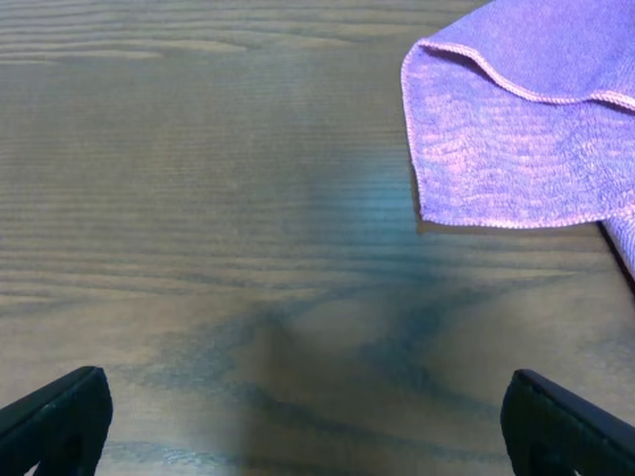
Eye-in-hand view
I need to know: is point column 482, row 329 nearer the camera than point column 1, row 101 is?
Yes
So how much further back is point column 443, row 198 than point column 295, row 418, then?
0.05 meters
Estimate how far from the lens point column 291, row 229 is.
0.23 meters
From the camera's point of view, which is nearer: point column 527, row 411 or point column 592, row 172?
Point column 527, row 411
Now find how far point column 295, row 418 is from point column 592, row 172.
0.21 meters
